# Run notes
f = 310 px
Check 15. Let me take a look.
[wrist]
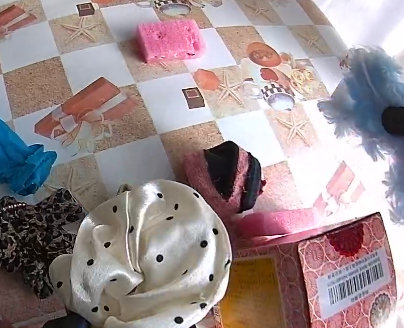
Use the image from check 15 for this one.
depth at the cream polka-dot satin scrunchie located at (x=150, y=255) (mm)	94
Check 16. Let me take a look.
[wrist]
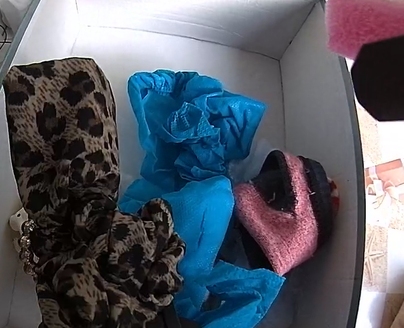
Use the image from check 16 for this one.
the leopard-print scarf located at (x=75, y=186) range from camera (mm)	85
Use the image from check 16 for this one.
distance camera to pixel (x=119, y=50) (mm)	264
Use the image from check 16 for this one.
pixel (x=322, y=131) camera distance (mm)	211
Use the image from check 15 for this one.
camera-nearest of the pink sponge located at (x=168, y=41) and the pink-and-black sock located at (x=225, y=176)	pink-and-black sock
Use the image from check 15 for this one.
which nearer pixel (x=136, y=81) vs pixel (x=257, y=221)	pixel (x=257, y=221)
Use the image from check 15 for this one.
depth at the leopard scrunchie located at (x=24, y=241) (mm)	213
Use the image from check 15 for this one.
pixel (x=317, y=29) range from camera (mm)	460
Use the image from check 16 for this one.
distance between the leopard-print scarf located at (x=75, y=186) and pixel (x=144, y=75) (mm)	141
